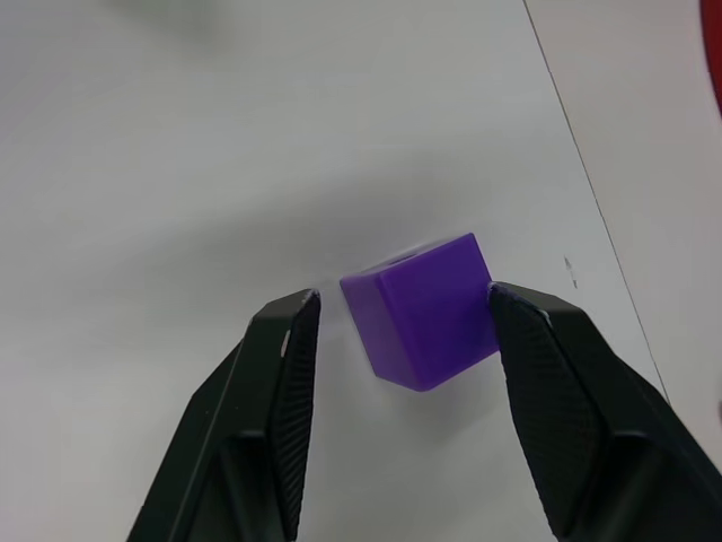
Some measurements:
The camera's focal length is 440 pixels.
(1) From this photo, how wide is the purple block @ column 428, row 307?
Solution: 3.5 cm
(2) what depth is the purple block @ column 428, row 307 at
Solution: 10.0 cm
